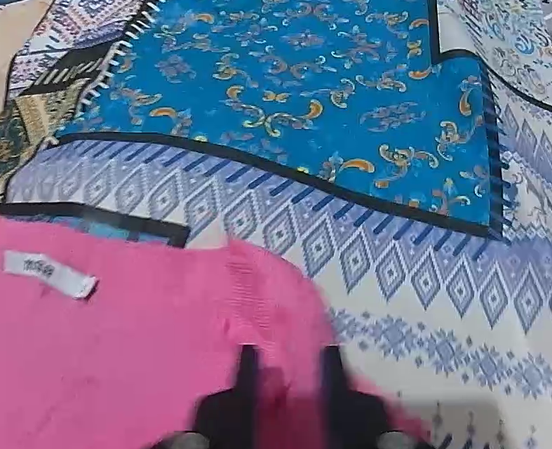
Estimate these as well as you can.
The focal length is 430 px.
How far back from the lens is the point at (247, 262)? Depth: 6.9 in.
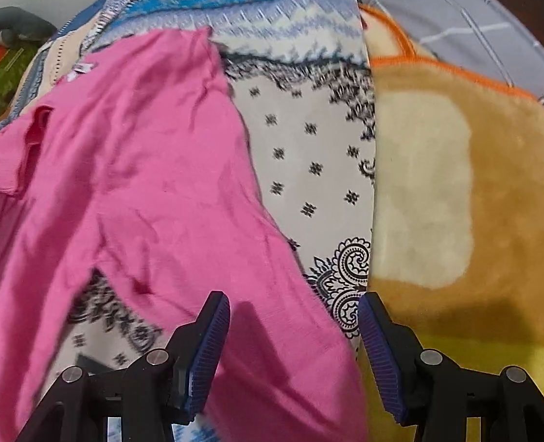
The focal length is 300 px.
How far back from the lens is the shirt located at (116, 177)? Depth: 6.5 in.
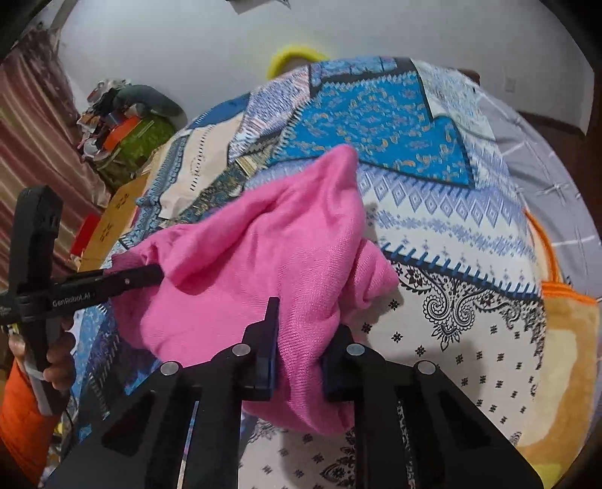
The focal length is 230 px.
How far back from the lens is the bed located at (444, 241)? Depth: 6.3 in.
